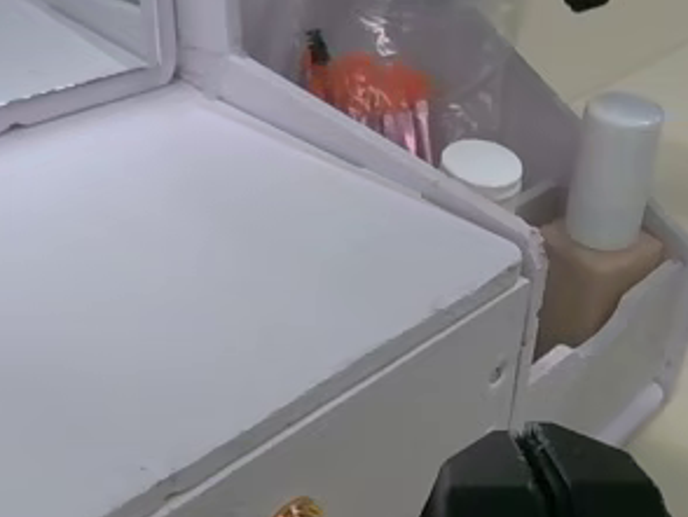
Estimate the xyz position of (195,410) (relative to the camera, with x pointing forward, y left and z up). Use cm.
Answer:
(15.2, 2.4, -2.5)

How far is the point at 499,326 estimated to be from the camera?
20.0 centimetres

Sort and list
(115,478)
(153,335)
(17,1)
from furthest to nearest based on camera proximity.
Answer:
(17,1)
(153,335)
(115,478)

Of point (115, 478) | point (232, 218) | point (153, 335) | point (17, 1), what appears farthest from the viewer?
point (17, 1)

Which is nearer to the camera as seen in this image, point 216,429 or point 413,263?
point 216,429

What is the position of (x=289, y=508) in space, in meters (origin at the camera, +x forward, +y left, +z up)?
(0.163, 0.010, -0.045)

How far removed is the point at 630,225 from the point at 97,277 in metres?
0.17

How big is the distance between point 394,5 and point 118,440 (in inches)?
9.38

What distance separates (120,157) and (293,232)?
0.176 ft

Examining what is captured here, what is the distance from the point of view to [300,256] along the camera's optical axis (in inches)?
7.66

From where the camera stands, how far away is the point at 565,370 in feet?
0.84

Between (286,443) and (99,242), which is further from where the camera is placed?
(99,242)

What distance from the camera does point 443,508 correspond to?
7.5 cm

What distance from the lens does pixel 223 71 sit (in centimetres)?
25.7

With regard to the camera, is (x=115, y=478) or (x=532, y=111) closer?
(x=115, y=478)

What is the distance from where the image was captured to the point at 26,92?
0.785 feet

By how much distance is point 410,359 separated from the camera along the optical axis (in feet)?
0.58

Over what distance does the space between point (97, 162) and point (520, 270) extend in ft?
0.34

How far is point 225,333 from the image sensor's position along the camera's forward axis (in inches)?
6.71

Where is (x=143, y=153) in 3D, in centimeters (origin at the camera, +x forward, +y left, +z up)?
(23.2, 4.7, 2.5)

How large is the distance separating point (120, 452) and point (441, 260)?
0.262 ft

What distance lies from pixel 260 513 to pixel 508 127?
204 millimetres

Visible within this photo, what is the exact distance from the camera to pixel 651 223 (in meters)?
0.30
